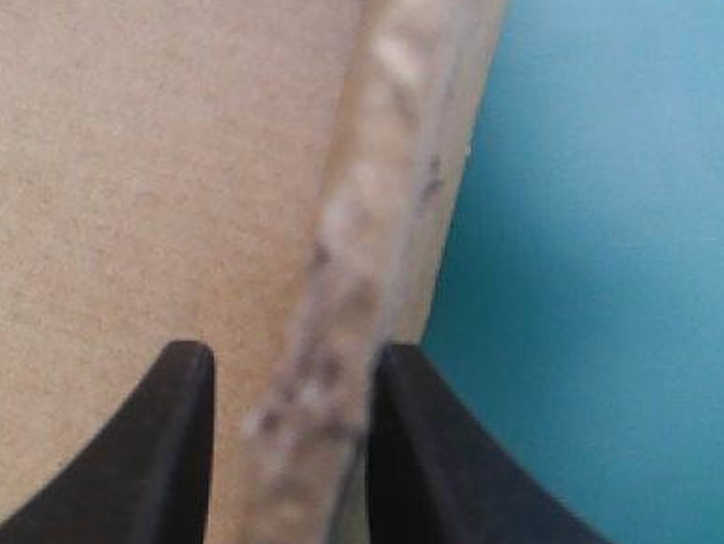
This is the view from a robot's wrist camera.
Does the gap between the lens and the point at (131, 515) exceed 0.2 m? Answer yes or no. No
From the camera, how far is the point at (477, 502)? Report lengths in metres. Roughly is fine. Roughly 0.09 m from the viewpoint.
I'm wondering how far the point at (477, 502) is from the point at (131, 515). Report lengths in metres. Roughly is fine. approx 0.03 m
